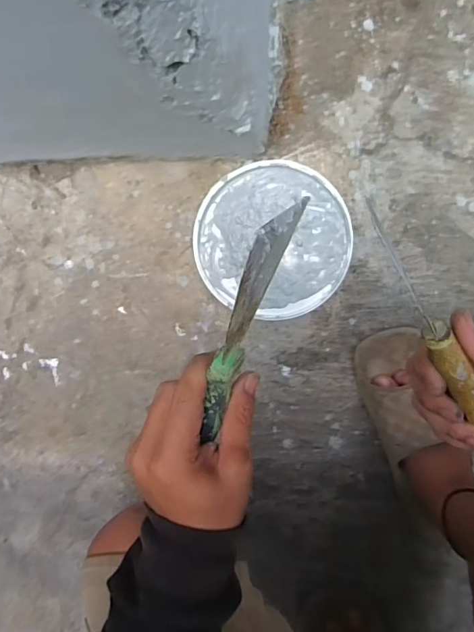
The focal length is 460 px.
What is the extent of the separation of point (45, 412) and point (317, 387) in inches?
13.49

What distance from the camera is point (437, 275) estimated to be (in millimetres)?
537

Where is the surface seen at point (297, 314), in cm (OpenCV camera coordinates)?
(7.2, -0.2, 54.6)

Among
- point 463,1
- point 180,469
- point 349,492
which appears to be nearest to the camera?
point 180,469

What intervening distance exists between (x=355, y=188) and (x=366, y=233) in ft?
0.174

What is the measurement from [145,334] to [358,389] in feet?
0.873

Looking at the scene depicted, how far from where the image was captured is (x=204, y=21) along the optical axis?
0.267 m

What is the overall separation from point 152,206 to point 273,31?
229 mm

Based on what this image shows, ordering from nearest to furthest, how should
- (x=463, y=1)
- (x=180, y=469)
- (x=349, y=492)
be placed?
(x=180, y=469) < (x=463, y=1) < (x=349, y=492)

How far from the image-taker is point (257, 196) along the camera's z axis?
0.508 metres

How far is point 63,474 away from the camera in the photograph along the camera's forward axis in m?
0.612

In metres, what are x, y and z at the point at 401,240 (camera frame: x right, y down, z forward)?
(0.193, -0.088, 0.531)

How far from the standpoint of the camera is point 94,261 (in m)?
0.548

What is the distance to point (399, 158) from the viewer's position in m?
0.499

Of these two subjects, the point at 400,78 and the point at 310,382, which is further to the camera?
the point at 310,382

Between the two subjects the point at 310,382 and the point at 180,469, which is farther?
the point at 310,382

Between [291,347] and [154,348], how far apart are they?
166mm

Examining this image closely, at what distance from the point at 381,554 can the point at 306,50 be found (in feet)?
2.018

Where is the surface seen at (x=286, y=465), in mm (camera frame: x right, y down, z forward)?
(63, 188, 589)

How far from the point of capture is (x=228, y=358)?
0.892 ft

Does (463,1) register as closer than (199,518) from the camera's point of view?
No

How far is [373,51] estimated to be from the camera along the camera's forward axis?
47.2 cm

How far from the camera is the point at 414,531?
592 millimetres
